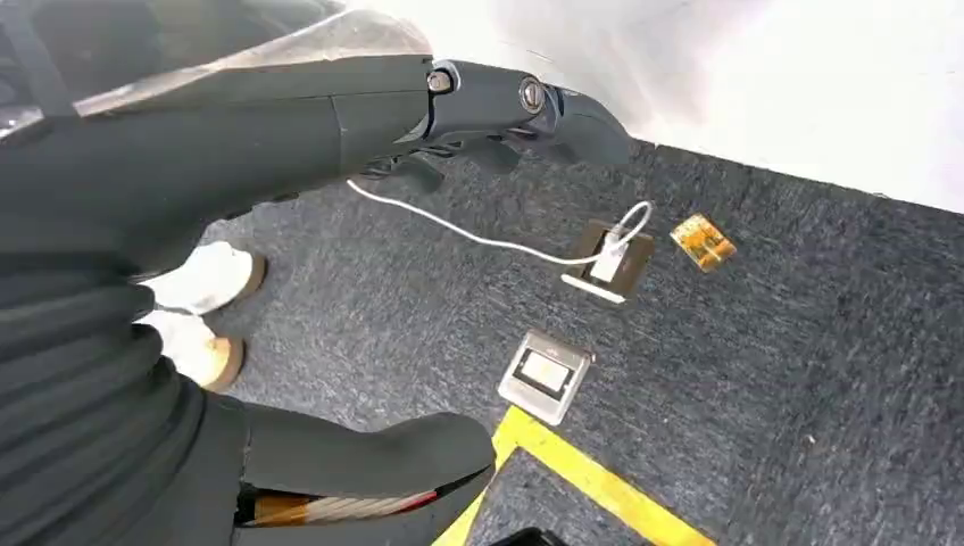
Operator: Is the orange-yellow printed card's width under 7 cm?
Robot: yes
Operator: Please estimate the real-world length of the orange-yellow printed card, taking its longest visible dimension.
Robot: ~6.7 cm
Operator: Camera-to-orange-yellow printed card range?
Robot: ~59.7 cm
